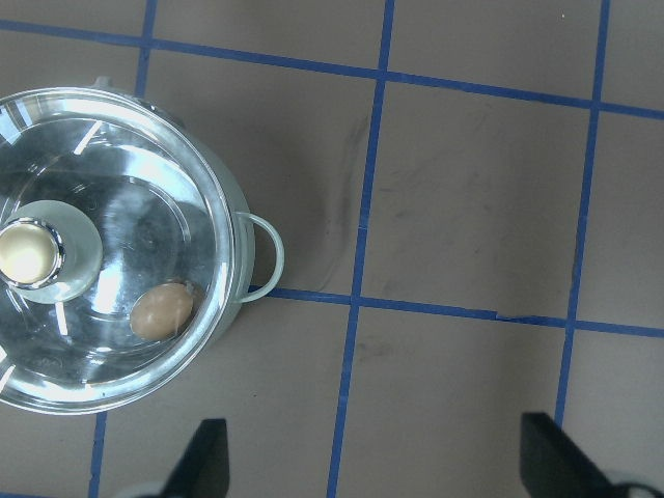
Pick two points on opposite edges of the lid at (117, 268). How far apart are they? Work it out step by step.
Real span ≈ 23.0 cm
Endpoints: (117, 94), (117, 405)
Span in pixels = 405 - 94 = 311 px
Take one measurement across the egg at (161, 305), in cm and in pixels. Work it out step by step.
Real span ≈ 4.6 cm
Endpoints: (161, 284), (161, 339)
Span in pixels = 339 - 284 = 55 px
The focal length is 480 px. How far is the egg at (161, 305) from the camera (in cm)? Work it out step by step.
Depth = focal length · real span / span in pixels = 480 · 4.6 / 55 = 40.1 cm
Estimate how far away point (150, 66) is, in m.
0.484
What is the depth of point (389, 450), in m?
0.507
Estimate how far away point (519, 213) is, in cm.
51.2
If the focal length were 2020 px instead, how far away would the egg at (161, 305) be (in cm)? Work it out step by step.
Depth = focal length · real span / span in pixels = 2020 · 4.6 / 55 = 168.9 cm
